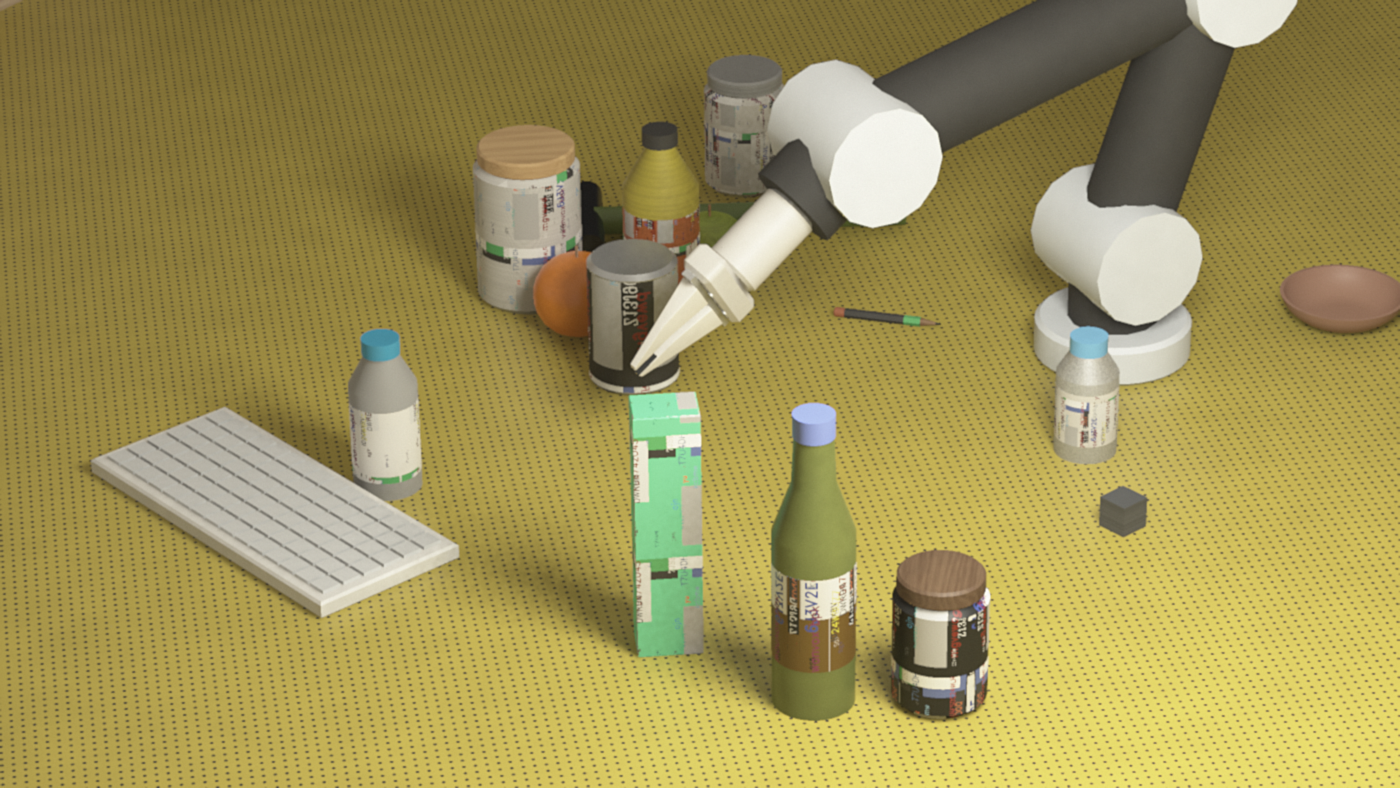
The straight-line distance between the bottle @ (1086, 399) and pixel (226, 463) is 2 feet.
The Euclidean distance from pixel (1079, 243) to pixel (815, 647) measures 2 feet.
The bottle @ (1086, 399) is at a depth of 10 feet.
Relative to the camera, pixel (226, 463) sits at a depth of 10 feet.
